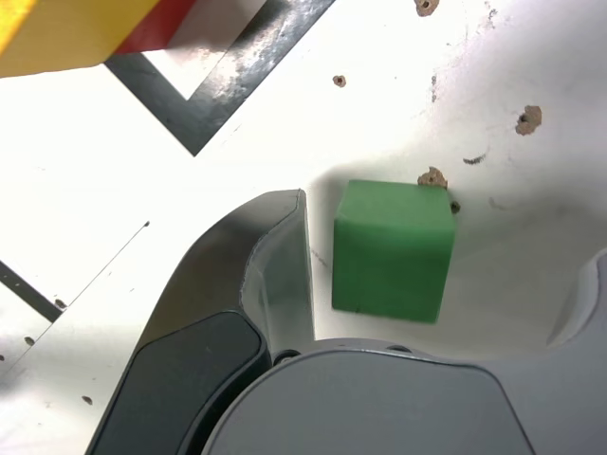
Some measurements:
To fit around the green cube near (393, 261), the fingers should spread 0.04 m.
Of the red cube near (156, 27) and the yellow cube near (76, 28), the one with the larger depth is the red cube.
